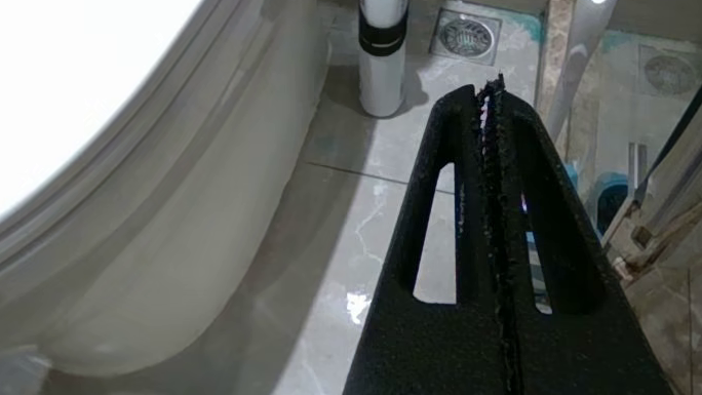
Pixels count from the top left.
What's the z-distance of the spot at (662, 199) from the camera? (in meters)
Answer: 0.423
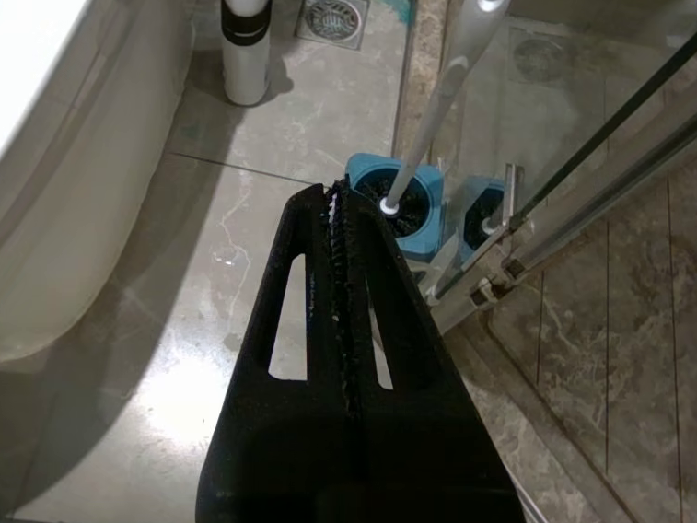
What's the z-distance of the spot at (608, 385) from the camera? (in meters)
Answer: 0.747
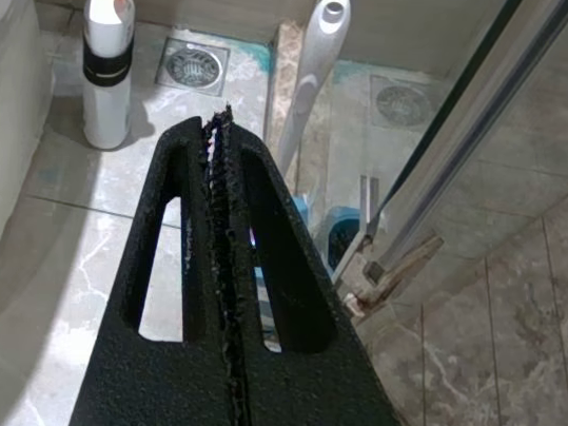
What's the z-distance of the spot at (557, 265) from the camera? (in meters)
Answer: 0.959
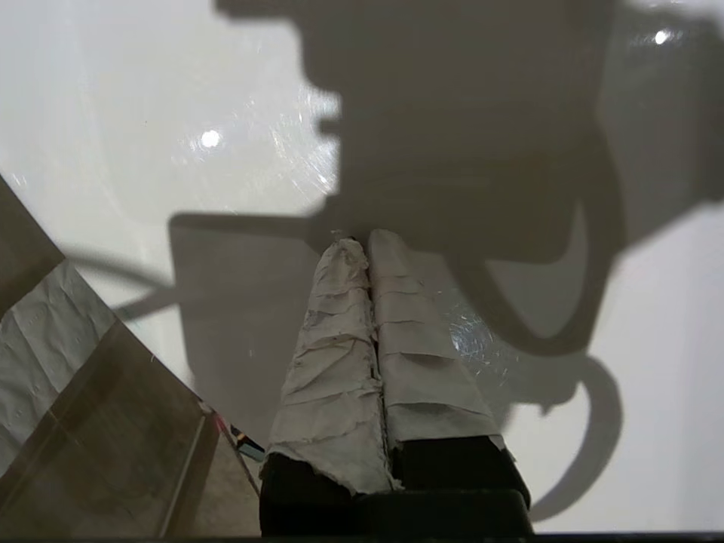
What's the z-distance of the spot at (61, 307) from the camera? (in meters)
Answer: 0.434
